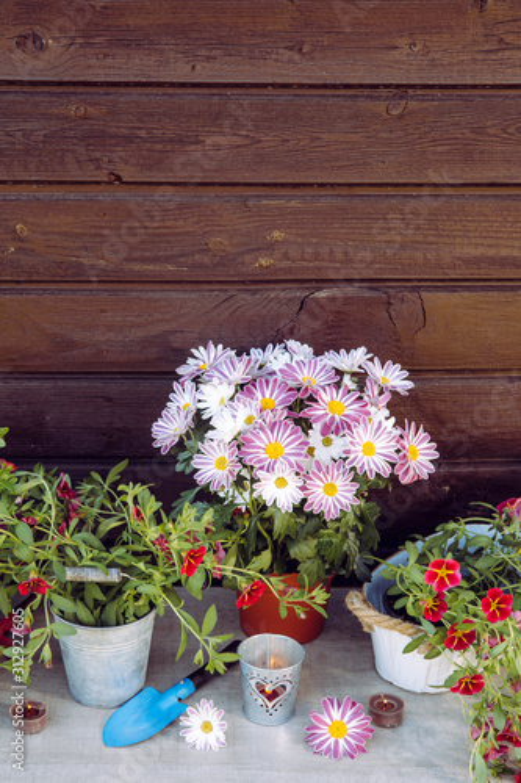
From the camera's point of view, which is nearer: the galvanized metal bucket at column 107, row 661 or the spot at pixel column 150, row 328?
the galvanized metal bucket at column 107, row 661
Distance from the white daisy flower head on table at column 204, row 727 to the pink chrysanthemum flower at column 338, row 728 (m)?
0.13m
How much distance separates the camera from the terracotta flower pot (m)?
1.34m
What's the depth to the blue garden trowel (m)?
1.21m
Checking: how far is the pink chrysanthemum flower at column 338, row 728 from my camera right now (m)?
1.19m
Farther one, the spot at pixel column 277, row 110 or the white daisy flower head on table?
the spot at pixel column 277, row 110
